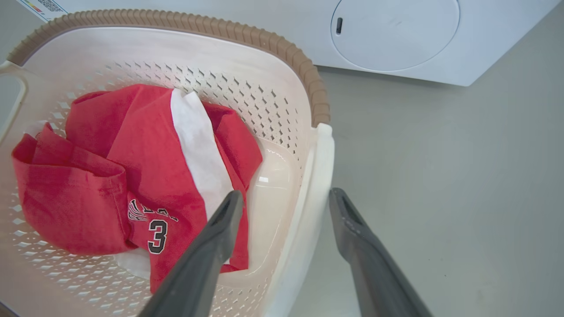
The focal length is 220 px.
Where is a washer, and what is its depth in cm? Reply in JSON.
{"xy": [396, 35], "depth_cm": 19.9}
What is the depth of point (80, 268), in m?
0.189
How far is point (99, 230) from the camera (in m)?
0.190
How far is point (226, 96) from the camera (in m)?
0.202
